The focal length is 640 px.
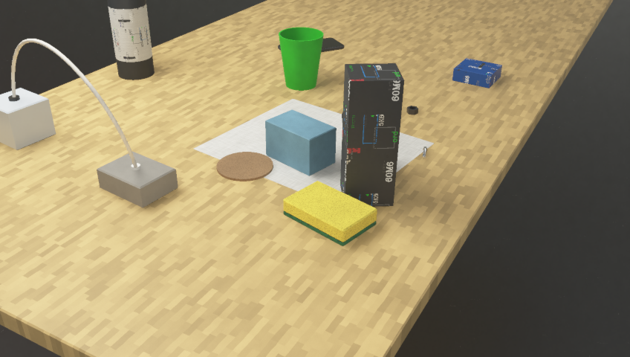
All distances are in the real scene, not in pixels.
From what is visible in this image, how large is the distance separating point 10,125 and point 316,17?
94.7 centimetres

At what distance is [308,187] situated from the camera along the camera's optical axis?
0.941 m

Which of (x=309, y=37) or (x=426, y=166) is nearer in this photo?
(x=426, y=166)

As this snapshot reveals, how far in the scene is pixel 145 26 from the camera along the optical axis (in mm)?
1330

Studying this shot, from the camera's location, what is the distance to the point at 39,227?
2.922 ft

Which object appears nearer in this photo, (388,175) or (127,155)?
(388,175)

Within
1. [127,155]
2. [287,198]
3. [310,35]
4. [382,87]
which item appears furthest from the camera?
[310,35]

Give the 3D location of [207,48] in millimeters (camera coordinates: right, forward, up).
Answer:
(-257, 1541, 310)

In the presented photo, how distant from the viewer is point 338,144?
1.117 m

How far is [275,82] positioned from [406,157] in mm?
402

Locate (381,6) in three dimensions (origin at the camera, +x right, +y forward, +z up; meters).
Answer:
(0.194, 1.883, 0.503)

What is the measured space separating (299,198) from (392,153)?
0.146 metres

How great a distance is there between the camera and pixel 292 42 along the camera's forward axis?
126.3 cm

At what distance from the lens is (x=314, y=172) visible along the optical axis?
1026 mm

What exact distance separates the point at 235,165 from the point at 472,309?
1031mm

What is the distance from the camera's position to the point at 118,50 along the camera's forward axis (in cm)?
133.7

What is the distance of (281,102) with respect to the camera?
1.272 meters
